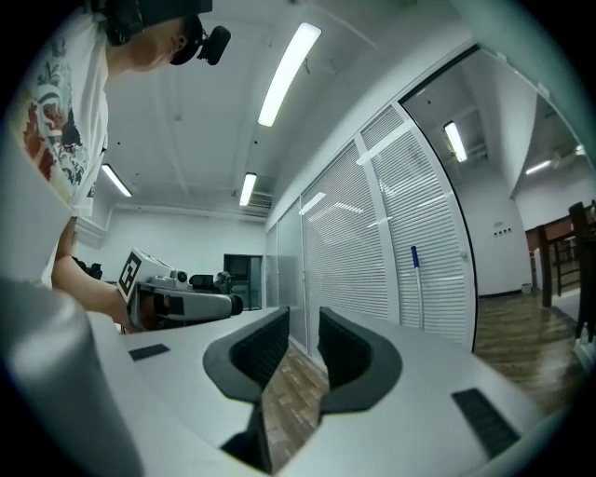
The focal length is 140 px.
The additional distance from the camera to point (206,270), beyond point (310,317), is 1.91 m.
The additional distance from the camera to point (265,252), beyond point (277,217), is 1.00 m.
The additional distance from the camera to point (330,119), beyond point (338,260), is 0.22 m.
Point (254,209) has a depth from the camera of 4.31 m.
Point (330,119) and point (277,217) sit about 2.33 m from each other.
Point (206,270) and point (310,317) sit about 3.50 m from each other.
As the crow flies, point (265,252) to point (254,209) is 1.42 m.
